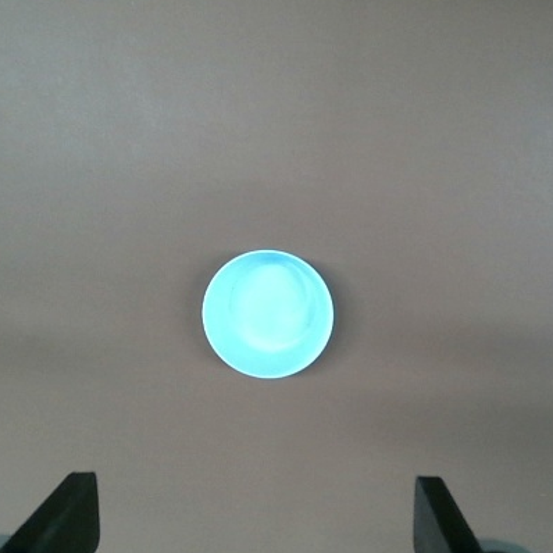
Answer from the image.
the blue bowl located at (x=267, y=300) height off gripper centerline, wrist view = 0.9 centimetres up.
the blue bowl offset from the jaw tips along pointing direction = 36.9 centimetres.
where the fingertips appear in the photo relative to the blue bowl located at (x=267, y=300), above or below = Below.
